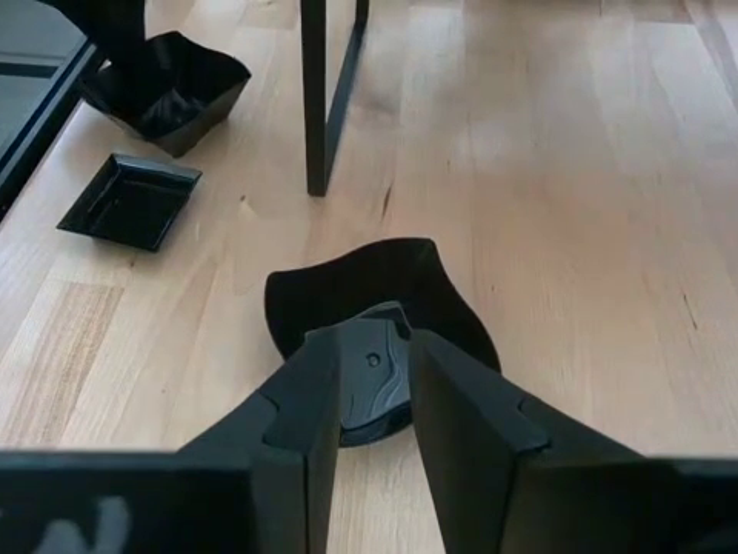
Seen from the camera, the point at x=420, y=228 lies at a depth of 296 mm.
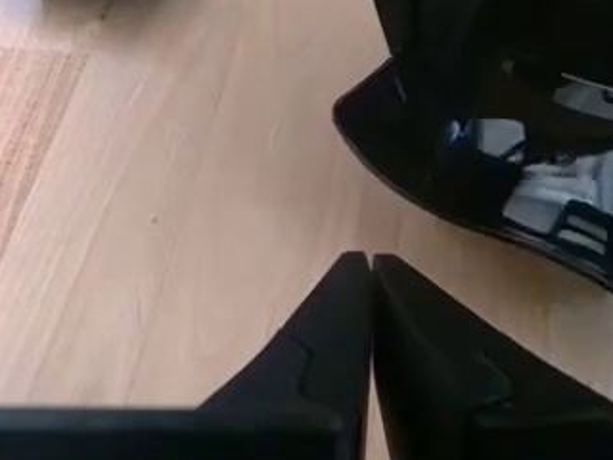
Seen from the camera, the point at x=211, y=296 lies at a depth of 156 mm.
